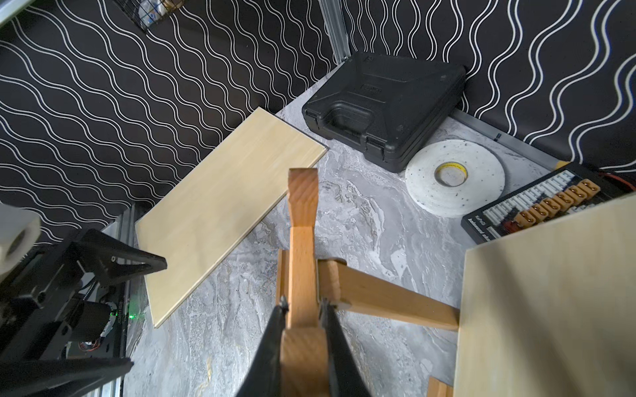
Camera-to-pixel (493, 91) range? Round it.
34 cm

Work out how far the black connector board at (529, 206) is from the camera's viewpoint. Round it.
26 cm

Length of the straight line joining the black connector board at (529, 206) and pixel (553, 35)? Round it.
18 cm

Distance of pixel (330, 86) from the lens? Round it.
44 cm

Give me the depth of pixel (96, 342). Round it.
41 cm

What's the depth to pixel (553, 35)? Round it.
25 cm

